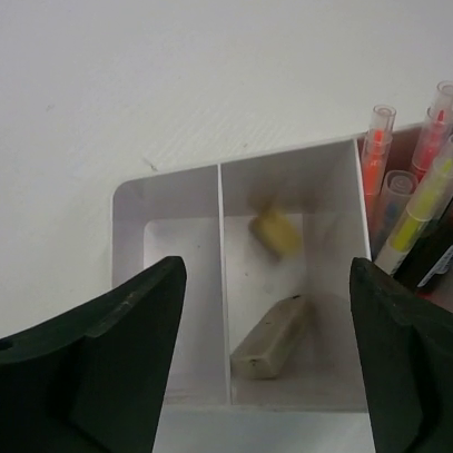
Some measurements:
Q: What depth does the camera see the beige eraser at (x=261, y=356) at? Roughly is fine.
A: 21 centimeters.
Q: Of the lilac-white organizer and the orange highlighter at (x=376, y=143), which sits deeper in the scene?
A: The lilac-white organizer.
Q: The length of the beige eraser at (x=261, y=356) is what? Roughly is fine.
A: 5 centimeters.
Q: Say how far the beige eraser at (x=261, y=356) is from the lilac-white organizer at (x=309, y=190). Roughly is fine.
A: 8 centimeters.
